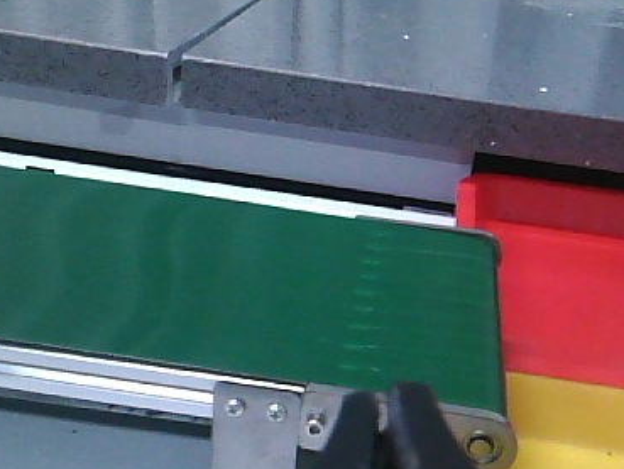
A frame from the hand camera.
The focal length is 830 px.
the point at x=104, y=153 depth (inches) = 26
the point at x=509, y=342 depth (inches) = 18
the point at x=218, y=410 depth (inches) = 12
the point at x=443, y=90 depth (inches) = 23
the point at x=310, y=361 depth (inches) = 13
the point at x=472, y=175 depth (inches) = 24
